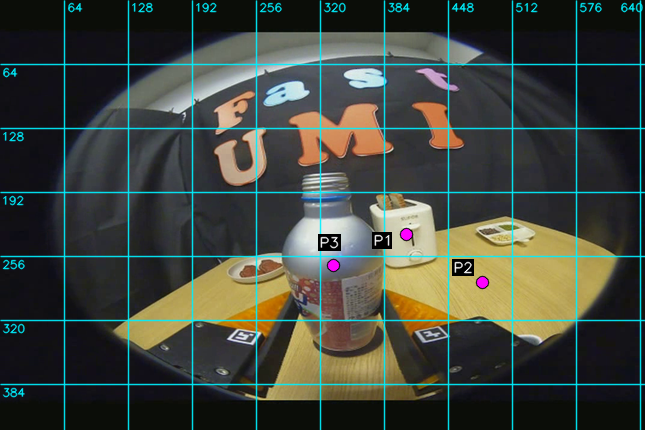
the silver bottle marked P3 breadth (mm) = 61
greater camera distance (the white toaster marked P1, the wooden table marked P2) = white toaster
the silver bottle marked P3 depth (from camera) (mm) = 104
